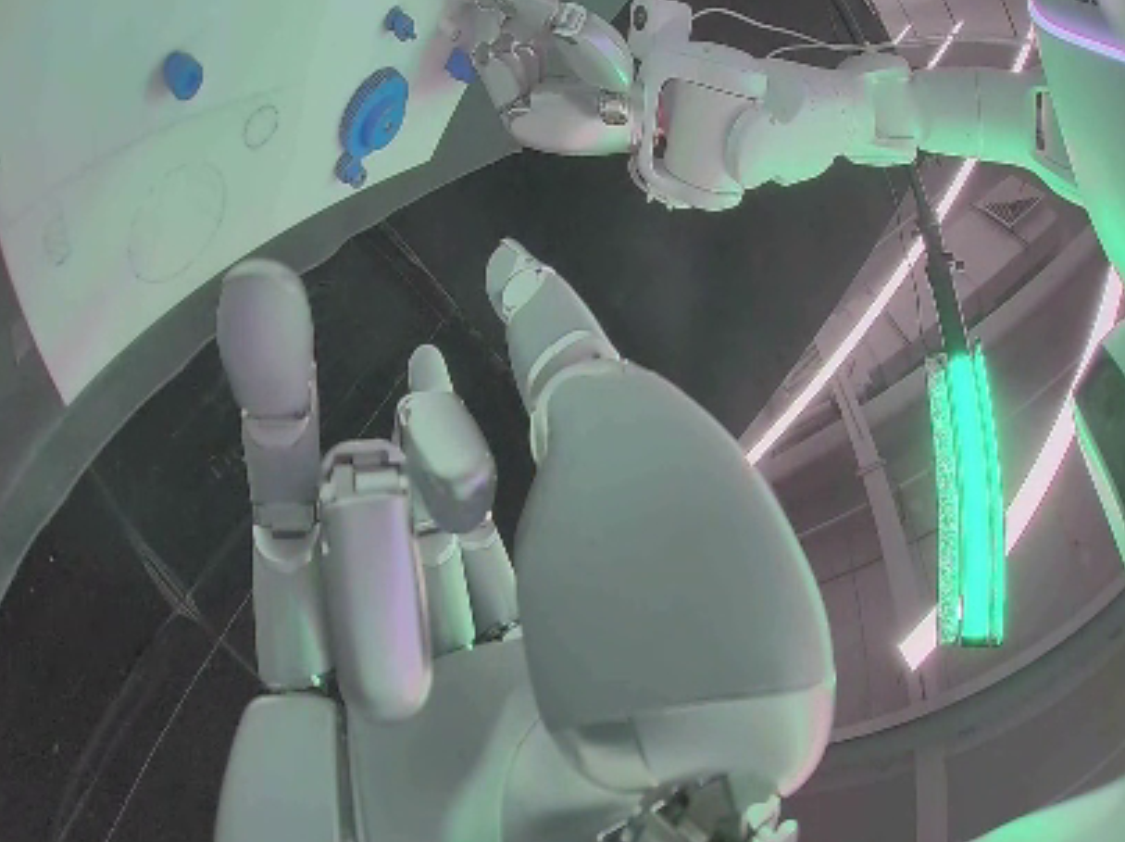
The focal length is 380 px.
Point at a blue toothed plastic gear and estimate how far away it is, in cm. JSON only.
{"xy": [373, 112], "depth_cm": 21.8}
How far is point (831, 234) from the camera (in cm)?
99.0
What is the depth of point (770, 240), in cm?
99.2
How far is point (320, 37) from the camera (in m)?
0.143
